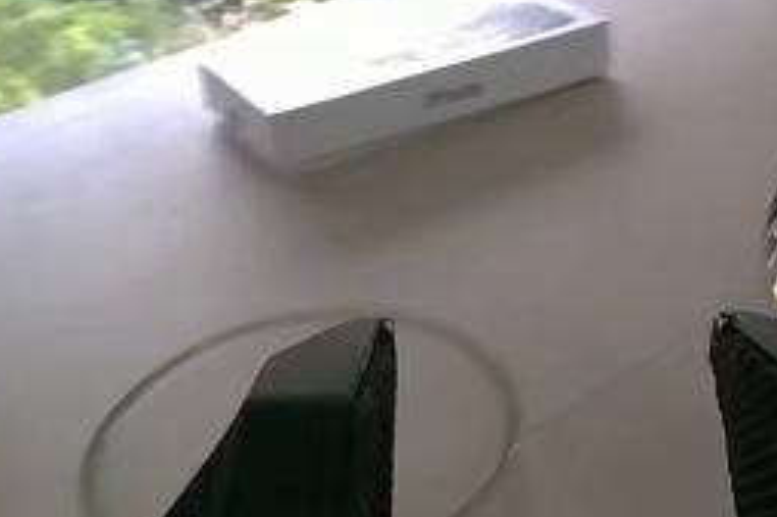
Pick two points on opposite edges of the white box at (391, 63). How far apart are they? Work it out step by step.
Actual span ≈ 18.2 cm
Opposite edges: (217, 120), (578, 3)
Apparent span = sqrt((578 - 217)^2 + (120 - 3)^2) = 379 px
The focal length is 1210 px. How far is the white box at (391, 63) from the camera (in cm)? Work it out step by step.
Distance = focal length * actual span / apparent span = 1210 * 18.2 / 379 = 58.1 cm
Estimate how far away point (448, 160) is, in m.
0.515
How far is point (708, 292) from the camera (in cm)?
40.1
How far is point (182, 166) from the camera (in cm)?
53.0
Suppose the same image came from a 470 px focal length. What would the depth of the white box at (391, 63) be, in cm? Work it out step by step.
Distance = focal length * actual span / apparent span = 470 * 18.2 / 379 = 22.6 cm
